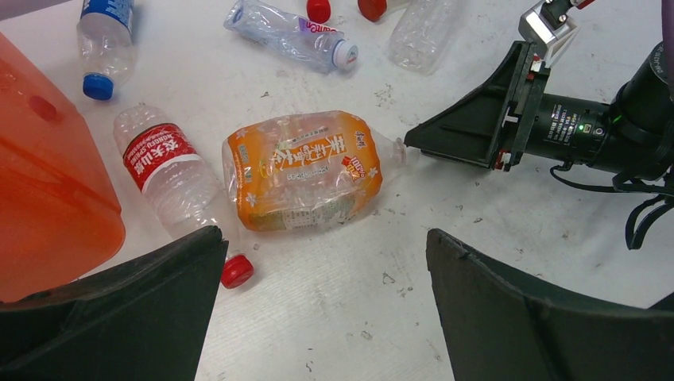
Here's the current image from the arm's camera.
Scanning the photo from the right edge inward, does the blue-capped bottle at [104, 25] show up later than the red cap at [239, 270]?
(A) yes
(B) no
(A) yes
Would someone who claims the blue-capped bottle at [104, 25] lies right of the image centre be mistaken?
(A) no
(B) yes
(B) yes
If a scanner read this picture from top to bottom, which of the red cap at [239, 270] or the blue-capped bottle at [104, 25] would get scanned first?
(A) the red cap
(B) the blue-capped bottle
(B) the blue-capped bottle
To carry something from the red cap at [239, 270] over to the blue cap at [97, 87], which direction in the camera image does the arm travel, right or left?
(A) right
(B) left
(B) left
